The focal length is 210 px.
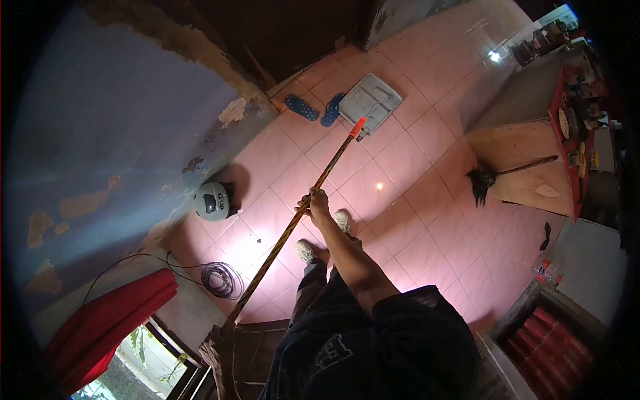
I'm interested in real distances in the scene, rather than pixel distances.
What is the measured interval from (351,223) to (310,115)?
716 millimetres

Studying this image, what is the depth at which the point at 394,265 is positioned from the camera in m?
1.283

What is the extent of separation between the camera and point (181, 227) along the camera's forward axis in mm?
1318

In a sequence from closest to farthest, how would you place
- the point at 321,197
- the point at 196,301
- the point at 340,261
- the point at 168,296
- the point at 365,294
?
the point at 365,294
the point at 340,261
the point at 321,197
the point at 168,296
the point at 196,301

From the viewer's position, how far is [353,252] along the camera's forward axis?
0.452 metres

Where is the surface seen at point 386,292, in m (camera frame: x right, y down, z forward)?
(0.130, 0.175, 0.354)

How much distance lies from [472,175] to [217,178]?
175.6 cm

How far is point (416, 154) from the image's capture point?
118.6cm

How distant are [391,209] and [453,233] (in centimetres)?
54.9

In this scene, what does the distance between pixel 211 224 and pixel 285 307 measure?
79.4cm

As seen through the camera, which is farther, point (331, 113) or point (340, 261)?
point (331, 113)

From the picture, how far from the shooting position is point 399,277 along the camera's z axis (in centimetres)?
127.2

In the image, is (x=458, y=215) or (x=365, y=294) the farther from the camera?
(x=458, y=215)

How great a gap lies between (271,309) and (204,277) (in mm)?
573

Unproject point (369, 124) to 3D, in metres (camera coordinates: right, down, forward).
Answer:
(0.301, -0.465, 1.153)

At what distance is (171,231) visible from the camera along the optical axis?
4.280ft

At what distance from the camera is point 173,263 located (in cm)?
125.9

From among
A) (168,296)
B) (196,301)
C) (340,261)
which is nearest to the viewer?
(340,261)

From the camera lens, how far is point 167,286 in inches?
39.77

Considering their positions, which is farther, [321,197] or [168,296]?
[168,296]

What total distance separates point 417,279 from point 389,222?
48.2cm

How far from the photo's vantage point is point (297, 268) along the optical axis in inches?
52.23

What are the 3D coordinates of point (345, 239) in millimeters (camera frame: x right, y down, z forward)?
(63, 89, 483)
